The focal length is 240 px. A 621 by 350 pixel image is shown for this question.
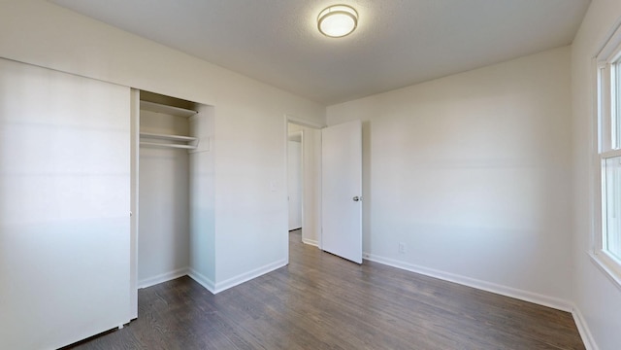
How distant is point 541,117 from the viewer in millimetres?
2309

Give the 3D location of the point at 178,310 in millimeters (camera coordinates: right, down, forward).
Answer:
(-1233, 1261, 2232)

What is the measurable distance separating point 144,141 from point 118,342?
1.92m

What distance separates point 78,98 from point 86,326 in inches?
67.6

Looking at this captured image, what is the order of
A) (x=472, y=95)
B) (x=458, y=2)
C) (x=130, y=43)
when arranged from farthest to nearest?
(x=472, y=95)
(x=130, y=43)
(x=458, y=2)

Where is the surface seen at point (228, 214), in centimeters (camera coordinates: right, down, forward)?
(-92, 44, 270)

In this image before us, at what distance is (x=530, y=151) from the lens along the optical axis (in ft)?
7.75

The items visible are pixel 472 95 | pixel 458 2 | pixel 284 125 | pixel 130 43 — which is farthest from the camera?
pixel 284 125

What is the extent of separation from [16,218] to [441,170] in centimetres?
377

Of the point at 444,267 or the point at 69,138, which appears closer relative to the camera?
the point at 69,138

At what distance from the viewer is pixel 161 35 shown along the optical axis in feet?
6.73

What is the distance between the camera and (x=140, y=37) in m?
2.07

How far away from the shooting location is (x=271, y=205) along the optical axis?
3.20m

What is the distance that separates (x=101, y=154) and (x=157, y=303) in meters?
1.51

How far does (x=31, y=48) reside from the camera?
159 cm

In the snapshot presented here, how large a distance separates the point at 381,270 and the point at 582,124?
2.41 metres

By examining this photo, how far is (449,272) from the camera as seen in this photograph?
2.85m

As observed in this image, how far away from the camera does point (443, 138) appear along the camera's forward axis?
2896 millimetres

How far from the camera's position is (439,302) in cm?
236

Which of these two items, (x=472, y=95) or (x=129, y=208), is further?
(x=472, y=95)

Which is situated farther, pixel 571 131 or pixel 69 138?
pixel 571 131

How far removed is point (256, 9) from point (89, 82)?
1392 mm

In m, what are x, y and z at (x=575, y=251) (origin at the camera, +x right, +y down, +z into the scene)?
(2.30, 0.66, 2.08)
